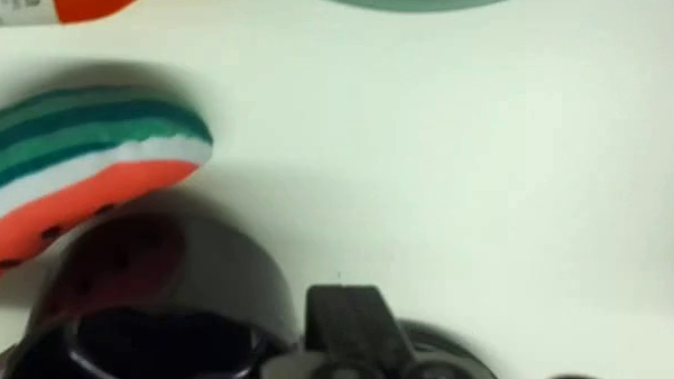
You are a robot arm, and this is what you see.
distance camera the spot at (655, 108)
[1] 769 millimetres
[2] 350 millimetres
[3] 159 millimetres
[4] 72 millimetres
2
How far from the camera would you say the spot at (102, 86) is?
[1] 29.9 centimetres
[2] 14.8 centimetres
1
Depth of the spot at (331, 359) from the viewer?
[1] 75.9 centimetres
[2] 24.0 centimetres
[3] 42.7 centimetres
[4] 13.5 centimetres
4
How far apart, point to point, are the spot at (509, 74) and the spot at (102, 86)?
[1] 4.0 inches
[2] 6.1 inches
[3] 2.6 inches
2
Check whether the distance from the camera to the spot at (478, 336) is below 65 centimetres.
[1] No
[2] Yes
2
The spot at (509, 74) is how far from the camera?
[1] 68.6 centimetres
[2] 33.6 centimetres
2
